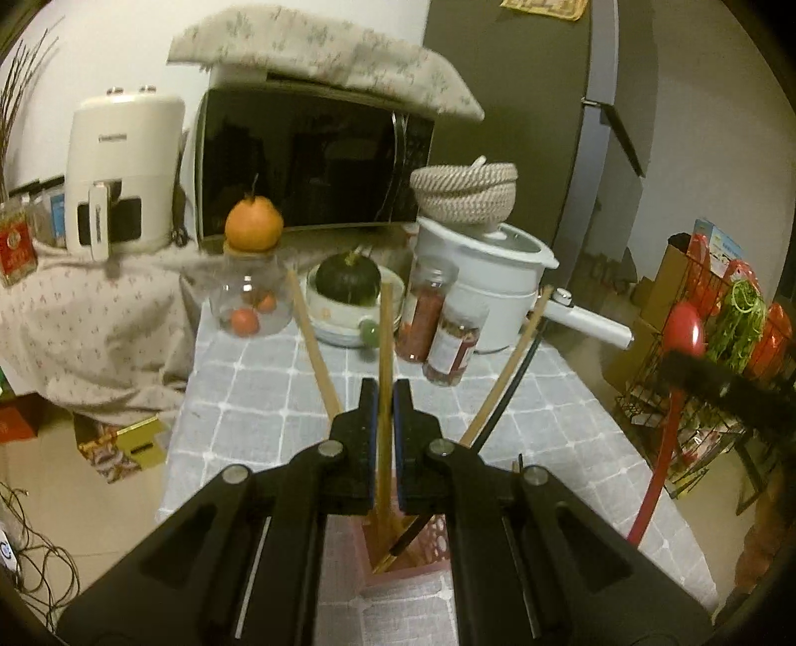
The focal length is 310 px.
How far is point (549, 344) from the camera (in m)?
0.528
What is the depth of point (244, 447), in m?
0.264
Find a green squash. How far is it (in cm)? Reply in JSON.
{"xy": [349, 279], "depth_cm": 42.4}
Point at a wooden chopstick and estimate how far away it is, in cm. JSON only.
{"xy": [471, 436], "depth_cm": 17.4}
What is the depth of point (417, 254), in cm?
47.0
